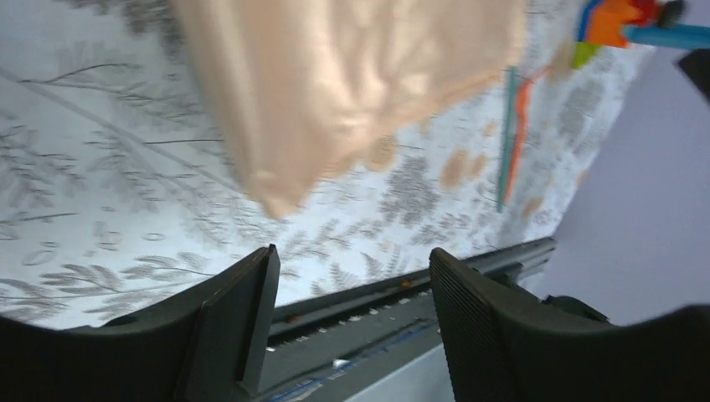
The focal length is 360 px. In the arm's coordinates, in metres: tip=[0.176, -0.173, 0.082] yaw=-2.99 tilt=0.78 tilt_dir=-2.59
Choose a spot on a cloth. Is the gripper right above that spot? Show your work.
Cloth: at (131, 218)
Spot straight below the gripper: (266, 186)
Offset right in the picture ≈ -0.063 m
Offset up in the picture ≈ 0.010 m, ignoring height (the point only appears below the landing spot because of the viewpoint)
Picture right, in the arm's axes = (cos(yaw), sin(yaw)) = (cos(-2.99), sin(-2.99)) = (-0.989, -0.151)
Picture up, in the arm's axes = (-sin(yaw), cos(yaw)) = (0.151, -0.989)
Move = offset right * picture right + offset up * picture up = -0.063 * (-0.989, -0.151) + 0.010 * (0.151, -0.989) = (0.064, 0.000) m
Target = tip + move = (0.176, -0.173) + (0.064, 0.000) = (0.240, -0.173) m
Length of the move = sqrt(0.064^2 + 0.000^2) = 0.064 m
Lined up (within 0.02 m)? 0.064 >= 0.02, so no
